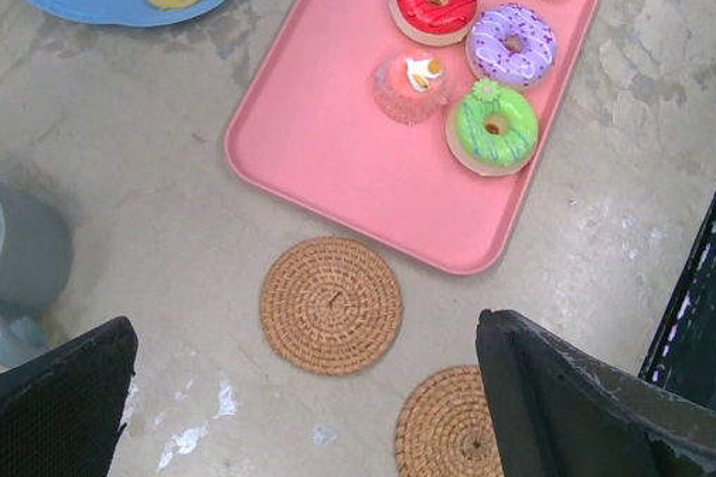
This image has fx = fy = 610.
<question>With x growing to the right, is centre_x minus the green doughnut at pixel (494, 119)'s x greater than zero?</question>
<answer>No</answer>
<question>Does a band rising from the image's bottom edge touch the pink cupcake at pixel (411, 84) before it touches the red doughnut at pixel (436, 4)?</question>
<answer>Yes</answer>
